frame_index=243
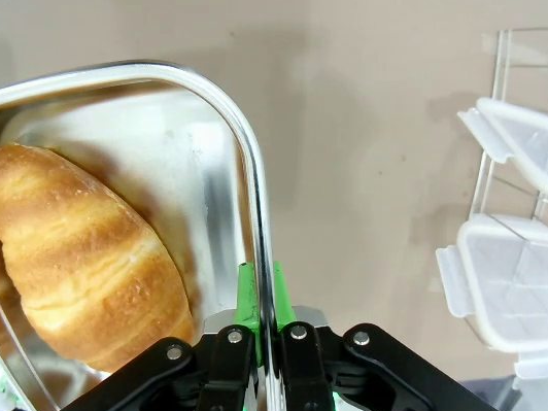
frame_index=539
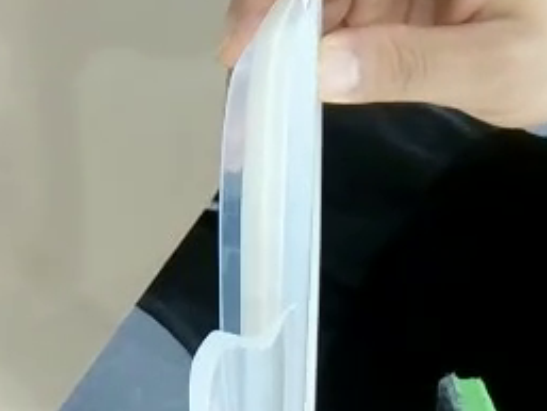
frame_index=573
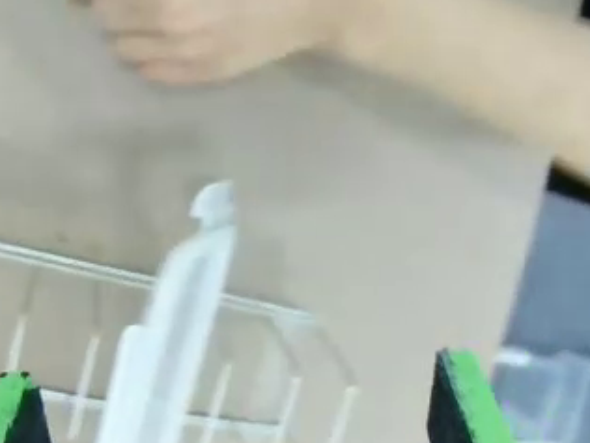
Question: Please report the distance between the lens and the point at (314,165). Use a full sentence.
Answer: From the viewpoint of this photo, the point at (314,165) is 447mm away.

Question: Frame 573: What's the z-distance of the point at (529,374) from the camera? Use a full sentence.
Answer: Measured from the camera, the point at (529,374) is 1483mm away.

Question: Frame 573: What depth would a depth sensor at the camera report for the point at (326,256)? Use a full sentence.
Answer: The estimated depth of the point at (326,256) from the camera is 460mm.

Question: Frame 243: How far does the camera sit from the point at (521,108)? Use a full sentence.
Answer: The distance between the camera and the point at (521,108) comes out to 288mm.

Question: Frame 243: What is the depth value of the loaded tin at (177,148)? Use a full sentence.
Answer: The loaded tin at (177,148) is at a depth of 159mm.

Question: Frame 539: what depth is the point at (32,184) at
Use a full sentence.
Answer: The point at (32,184) has a depth from the camera of 481mm.

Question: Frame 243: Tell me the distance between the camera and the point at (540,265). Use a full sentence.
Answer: Seen from the camera, the point at (540,265) lies at a depth of 297mm.

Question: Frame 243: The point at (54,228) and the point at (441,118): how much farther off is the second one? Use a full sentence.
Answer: Along the viewing axis, the point at (441,118) lies beyond the point at (54,228) by 186mm.

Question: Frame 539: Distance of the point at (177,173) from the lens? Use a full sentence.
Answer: The point at (177,173) lies at roughly 545mm from the camera.

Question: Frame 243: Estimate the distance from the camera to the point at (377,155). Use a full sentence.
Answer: The distance from the camera to the point at (377,155) is 343mm.

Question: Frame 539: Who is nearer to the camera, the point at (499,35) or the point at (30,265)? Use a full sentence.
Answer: Of the two, the point at (499,35) and the point at (30,265), the one nearest the camera is the point at (499,35).

